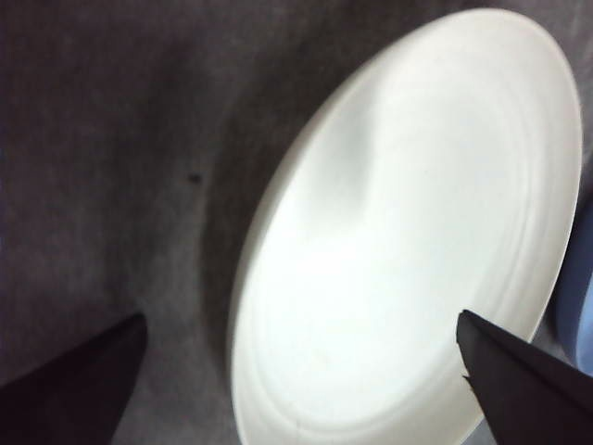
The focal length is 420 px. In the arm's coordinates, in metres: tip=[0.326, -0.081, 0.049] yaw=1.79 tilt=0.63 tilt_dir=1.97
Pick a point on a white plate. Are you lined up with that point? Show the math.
White plate: at (408, 241)
Spot straight below the gripper: (266, 296)
Offset right in the picture ≈ 0.074 m
Offset up in the picture ≈ 0.005 m
Picture right, in the arm's axes = (cos(yaw), sin(yaw)) = (cos(1.79), sin(1.79)) = (-0.217, 0.976)
Picture up, in the arm's axes = (-sin(yaw), cos(yaw)) = (-0.976, -0.217)
Move = offset right × picture right + offset up × picture up = 0.074 × (-0.217, 0.976) + 0.005 × (-0.976, -0.217) = (-0.021, 0.071) m
Target = tip + move = (0.326, -0.081) + (-0.021, 0.071) = (0.305, -0.010) m
Distance to move = √((-0.021)² + 0.071²) = 0.074 m
Lined up (within 0.02 m)? 0.074 ≥ 0.02, so no
